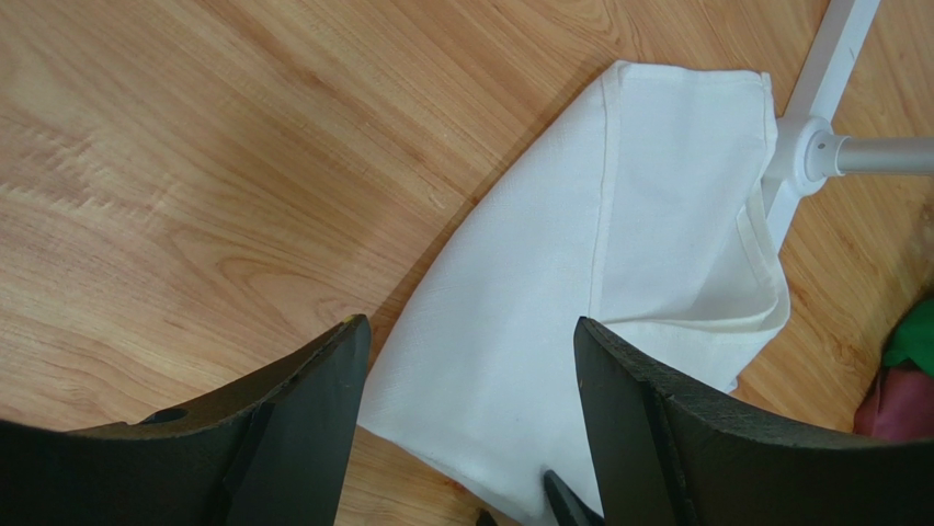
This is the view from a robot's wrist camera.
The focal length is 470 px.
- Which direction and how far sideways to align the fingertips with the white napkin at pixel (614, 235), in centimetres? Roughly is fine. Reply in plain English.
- 9 centimeters right.
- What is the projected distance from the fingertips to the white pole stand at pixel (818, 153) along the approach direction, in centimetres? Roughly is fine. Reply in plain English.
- Approximately 19 centimeters.
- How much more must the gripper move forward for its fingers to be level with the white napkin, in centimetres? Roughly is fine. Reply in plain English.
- Roughly 12 centimeters.
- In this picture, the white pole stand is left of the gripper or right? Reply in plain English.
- Right, I think.
